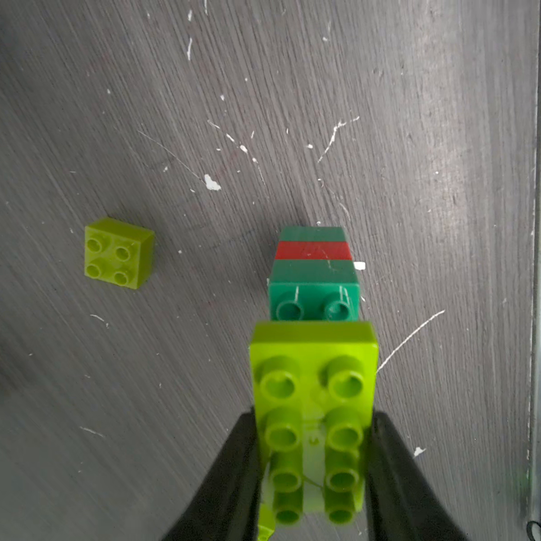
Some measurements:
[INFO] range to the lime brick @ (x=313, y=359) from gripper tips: 4.2 cm.
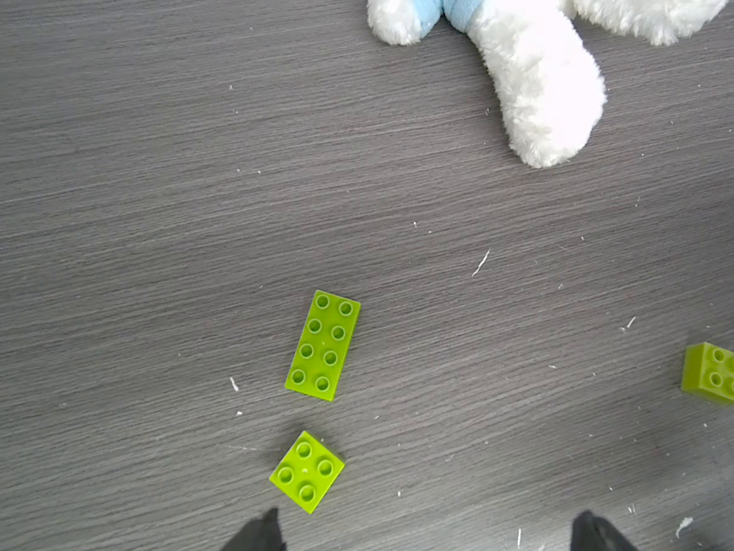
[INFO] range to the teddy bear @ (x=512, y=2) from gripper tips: 32.9 cm.
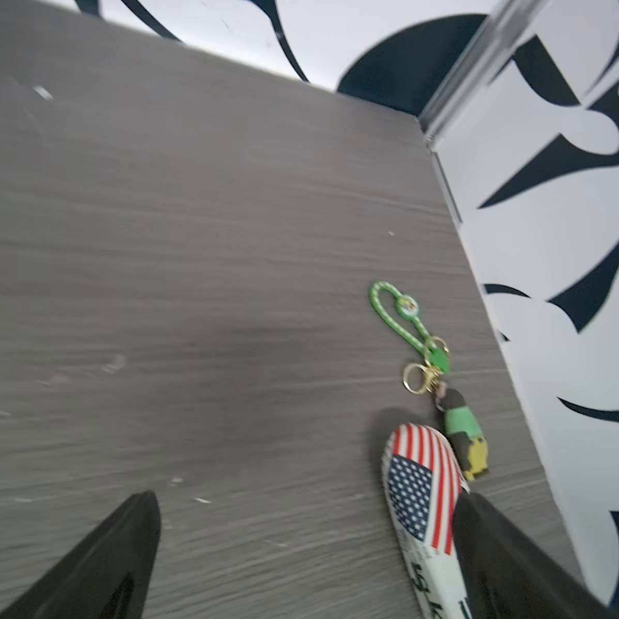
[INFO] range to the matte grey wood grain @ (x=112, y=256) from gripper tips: 21.8 cm.
